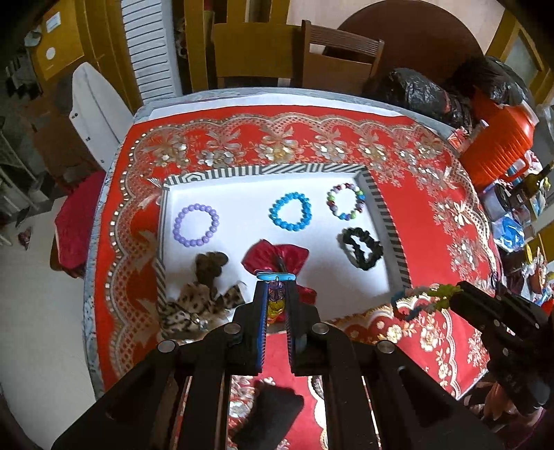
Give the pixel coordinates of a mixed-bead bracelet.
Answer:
(330,201)

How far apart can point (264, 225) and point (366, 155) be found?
275mm

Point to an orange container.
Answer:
[502,145]

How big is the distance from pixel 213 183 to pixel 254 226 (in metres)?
0.095

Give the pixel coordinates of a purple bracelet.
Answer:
(196,207)

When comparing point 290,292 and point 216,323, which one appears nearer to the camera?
point 290,292

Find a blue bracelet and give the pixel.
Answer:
(291, 196)

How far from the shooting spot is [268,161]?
358mm

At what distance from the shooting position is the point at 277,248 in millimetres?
274

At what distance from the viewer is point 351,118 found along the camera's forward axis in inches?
17.92

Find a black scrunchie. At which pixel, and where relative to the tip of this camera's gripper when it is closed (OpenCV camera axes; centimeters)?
[372,256], offset (14.2, 0.1, 16.4)

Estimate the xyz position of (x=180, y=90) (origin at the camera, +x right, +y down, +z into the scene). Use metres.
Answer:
(-0.519, -0.759, 0.862)

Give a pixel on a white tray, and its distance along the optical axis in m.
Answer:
[263, 170], 0.312 m

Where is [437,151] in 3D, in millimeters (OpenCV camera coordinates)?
(439, -223, 429)

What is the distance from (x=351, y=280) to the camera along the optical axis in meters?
0.283

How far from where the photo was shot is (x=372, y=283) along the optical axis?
0.285 m

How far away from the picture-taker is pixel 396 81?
1.973 feet

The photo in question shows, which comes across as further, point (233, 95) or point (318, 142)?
point (233, 95)

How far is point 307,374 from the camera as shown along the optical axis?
6.5 centimetres

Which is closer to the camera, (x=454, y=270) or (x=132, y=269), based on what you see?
(x=132, y=269)

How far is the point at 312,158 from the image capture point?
37.3cm

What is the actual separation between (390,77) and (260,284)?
38.27 inches

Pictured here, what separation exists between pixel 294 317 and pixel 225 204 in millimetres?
250
